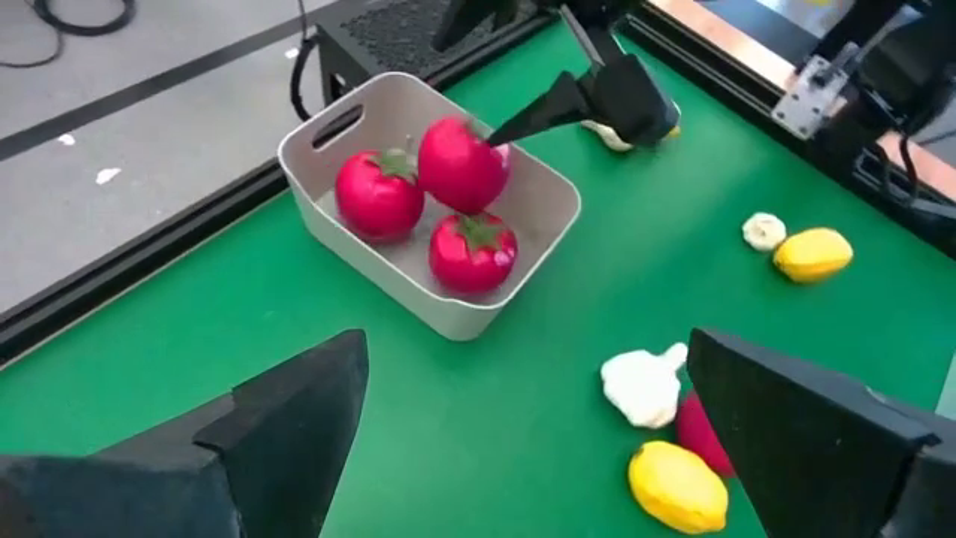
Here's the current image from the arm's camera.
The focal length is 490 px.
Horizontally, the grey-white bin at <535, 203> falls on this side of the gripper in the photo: right
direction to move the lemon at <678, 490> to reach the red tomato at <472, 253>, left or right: left
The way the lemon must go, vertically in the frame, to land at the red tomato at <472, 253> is up.
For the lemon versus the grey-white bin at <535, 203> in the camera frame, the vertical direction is down.
